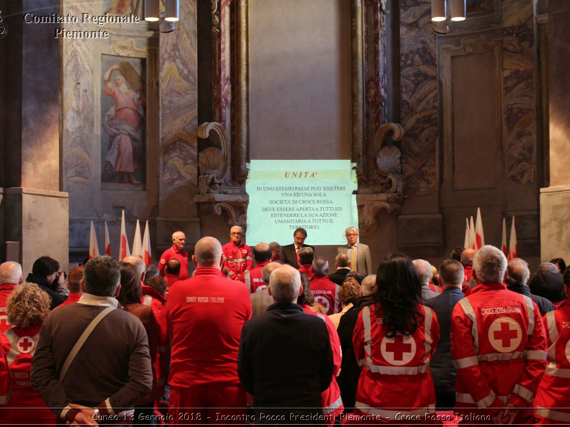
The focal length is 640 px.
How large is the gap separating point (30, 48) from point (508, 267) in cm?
709

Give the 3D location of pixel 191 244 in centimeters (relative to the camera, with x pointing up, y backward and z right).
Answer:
(-56, -1139, -167)

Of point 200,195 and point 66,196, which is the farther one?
point 200,195

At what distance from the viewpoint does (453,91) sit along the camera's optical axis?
11864mm

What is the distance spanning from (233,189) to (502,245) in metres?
4.70

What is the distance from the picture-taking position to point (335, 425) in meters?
4.54

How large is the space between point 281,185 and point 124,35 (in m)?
3.99

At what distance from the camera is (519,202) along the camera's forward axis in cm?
1093

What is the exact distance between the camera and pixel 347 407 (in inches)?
171

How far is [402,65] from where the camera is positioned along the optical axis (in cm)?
1164

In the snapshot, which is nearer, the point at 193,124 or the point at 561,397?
the point at 561,397

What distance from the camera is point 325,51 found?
11914mm

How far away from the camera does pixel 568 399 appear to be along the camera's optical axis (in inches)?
149

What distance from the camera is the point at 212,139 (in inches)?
452

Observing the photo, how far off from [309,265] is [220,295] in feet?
7.92

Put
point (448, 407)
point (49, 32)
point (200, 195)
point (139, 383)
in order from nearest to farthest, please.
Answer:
1. point (139, 383)
2. point (448, 407)
3. point (49, 32)
4. point (200, 195)

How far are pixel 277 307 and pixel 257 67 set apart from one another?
29.5ft

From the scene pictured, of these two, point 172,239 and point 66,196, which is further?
point 172,239

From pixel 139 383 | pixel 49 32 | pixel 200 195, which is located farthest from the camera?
pixel 200 195

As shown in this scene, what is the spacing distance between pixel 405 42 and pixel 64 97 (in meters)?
6.08

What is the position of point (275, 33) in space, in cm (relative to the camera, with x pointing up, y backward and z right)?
(336, -1188, -18)

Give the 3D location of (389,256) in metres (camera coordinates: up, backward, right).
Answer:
(-0.25, -3.69, 0.61)

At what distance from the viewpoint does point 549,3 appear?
29.1 ft
